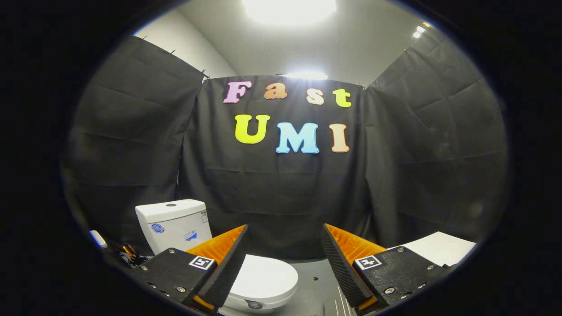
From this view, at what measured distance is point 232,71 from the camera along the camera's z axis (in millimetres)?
2281

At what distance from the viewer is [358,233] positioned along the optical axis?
1.03 meters

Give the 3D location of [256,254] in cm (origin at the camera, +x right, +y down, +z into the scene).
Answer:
(-26.2, 108.1, 114.1)

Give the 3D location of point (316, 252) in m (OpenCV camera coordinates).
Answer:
(0.324, 1.034, 1.109)

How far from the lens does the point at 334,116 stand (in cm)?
129.4

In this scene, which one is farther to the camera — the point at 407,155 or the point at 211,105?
the point at 211,105

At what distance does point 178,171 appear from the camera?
1.19m

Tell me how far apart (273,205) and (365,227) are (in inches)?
32.98

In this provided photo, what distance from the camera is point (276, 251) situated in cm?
112.7

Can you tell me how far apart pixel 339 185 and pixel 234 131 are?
1077 millimetres

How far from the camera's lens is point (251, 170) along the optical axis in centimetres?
124.2

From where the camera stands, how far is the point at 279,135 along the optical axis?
1.29m

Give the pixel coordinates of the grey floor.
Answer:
(313, 287)

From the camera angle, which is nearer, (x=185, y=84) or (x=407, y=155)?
(x=407, y=155)

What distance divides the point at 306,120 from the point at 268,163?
557 mm

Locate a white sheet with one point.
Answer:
[440, 247]

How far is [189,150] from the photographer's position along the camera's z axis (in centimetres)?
122.9

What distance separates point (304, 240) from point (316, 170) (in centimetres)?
74.0
